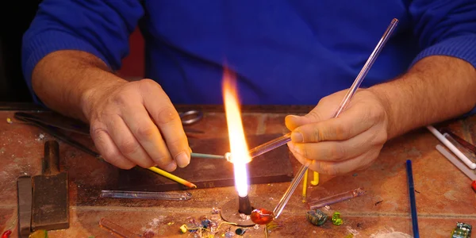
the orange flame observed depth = 1.028 meters
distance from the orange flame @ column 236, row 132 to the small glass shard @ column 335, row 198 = 0.160 meters
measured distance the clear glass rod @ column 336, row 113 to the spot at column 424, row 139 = 0.192 meters
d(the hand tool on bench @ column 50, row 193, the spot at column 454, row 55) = 0.589 meters
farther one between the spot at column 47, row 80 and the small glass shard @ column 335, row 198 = the spot at column 47, row 80
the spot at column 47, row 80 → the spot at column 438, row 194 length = 0.573 meters
